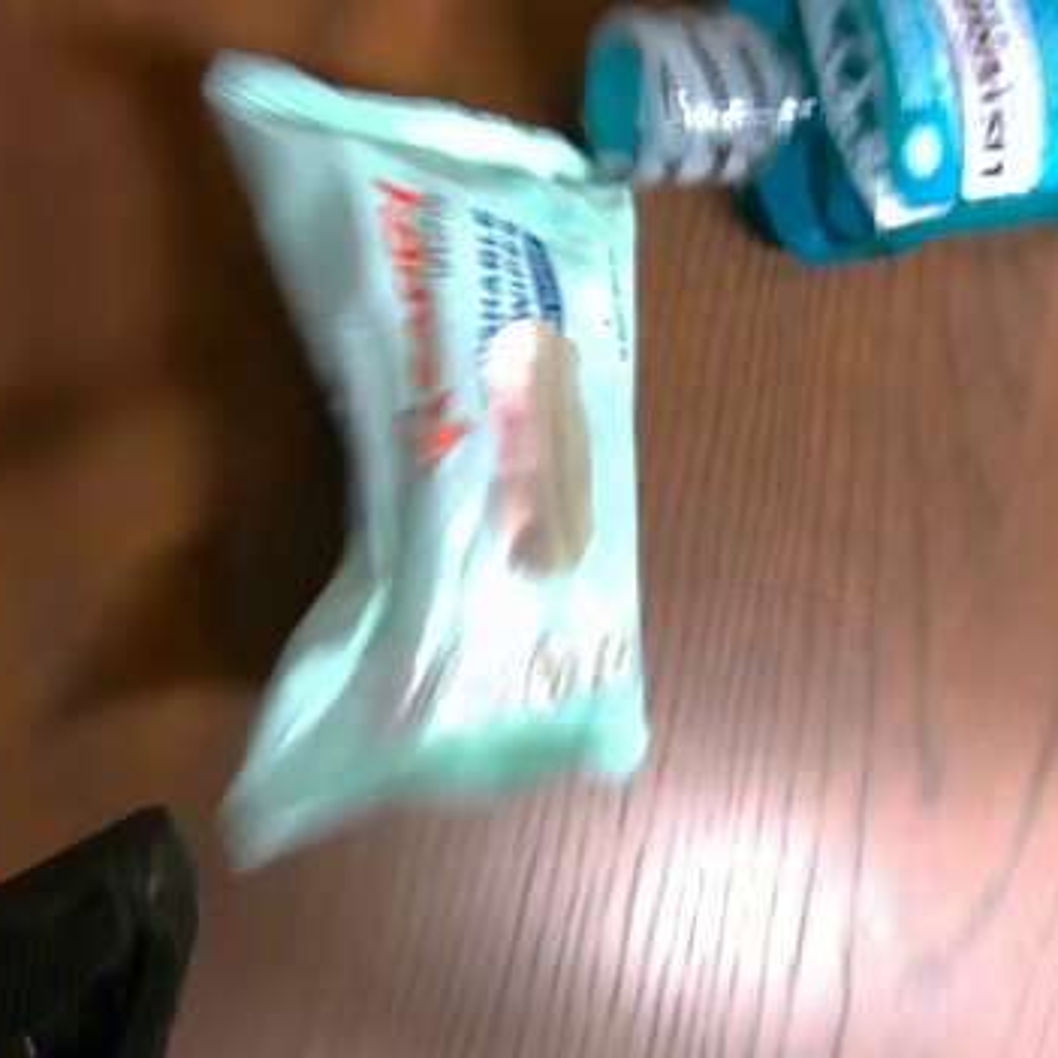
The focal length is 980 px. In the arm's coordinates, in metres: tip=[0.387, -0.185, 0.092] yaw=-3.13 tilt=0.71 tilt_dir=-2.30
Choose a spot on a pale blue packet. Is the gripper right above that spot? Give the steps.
Pale blue packet: pixel (444, 221)
Where the gripper would land: (462, 789)
Gap right in the picture ≈ -0.007 m
Gap up in the picture ≈ 0.087 m
Picture right, in the arm's axes = (cos(yaw), sin(yaw)) = (cos(-3.13), sin(-3.13)) = (-1.000, -0.012)
Picture up, in the arm's axes = (-sin(yaw), cos(yaw)) = (0.012, -1.000)
Move = gap right * picture right + gap up * picture up = -0.007 * (-1.000, -0.012) + 0.087 * (0.012, -1.000) = (0.008, -0.087) m
Target = tip + move = (0.387, -0.185) + (0.008, -0.087) = (0.395, -0.272) m
Length of the move = sqrt(0.008^2 + (-0.087)^2) = 0.087 m
Lined up (within 0.02 m)? 0.087 >= 0.02, so no
